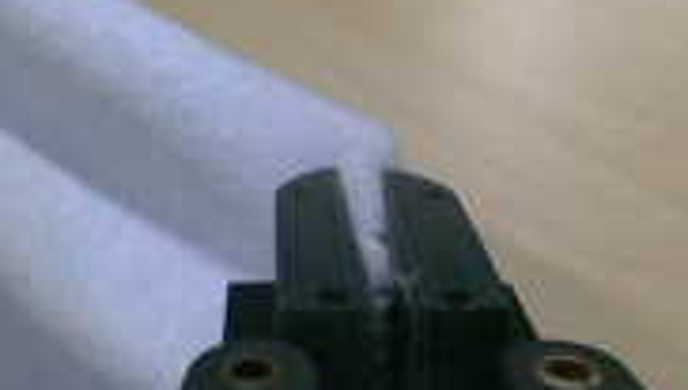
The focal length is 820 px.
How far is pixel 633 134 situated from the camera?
1.179 feet

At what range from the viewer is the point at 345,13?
0.445 meters

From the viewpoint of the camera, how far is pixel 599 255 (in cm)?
31.6

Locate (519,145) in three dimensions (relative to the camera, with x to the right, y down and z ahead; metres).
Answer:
(0.075, -0.021, 0.361)

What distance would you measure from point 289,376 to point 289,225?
29mm

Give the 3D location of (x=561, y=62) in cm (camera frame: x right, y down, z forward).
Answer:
(10.2, -6.3, 39.8)

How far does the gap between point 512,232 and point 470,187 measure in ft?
0.097

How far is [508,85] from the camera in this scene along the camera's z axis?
0.390 meters

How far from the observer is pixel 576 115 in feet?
1.219

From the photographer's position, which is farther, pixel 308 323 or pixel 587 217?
pixel 587 217

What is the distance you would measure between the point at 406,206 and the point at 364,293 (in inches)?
0.91

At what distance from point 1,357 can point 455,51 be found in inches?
9.93

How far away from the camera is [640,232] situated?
0.322m

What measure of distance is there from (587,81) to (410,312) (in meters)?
0.328

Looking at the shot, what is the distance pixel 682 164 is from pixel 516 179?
67 millimetres

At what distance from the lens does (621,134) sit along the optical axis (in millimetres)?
360

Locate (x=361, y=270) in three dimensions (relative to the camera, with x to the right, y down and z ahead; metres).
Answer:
(0.002, 0.008, 0.086)

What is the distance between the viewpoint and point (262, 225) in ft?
0.440

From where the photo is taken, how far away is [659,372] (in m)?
0.281
